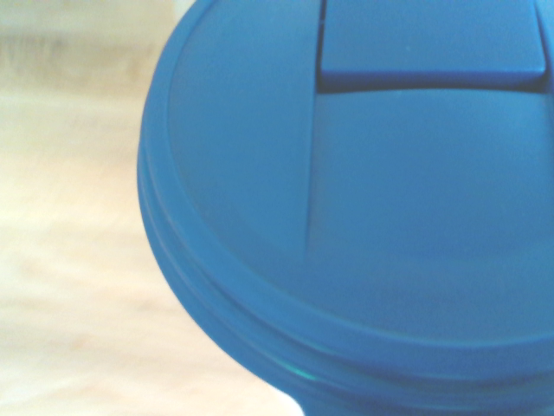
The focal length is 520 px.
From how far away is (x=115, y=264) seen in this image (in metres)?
0.364

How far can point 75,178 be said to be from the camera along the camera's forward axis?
37.3 centimetres

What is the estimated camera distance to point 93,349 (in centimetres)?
35.3

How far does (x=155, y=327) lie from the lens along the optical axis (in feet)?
1.173

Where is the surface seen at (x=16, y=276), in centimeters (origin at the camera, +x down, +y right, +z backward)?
(5.0, -17.7, -35.9)

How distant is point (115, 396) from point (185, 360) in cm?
5.0

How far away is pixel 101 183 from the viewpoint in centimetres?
37.3

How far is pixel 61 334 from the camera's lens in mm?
354

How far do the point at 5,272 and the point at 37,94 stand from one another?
0.128m

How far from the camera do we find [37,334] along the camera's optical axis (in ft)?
1.156

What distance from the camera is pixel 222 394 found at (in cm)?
35.0

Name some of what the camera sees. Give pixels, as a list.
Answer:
- blue lid (389, 217)

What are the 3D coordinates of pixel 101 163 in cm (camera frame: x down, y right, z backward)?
(-2.8, -12.6, -37.6)

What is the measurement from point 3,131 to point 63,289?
12.2 cm

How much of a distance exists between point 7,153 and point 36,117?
3.3 cm
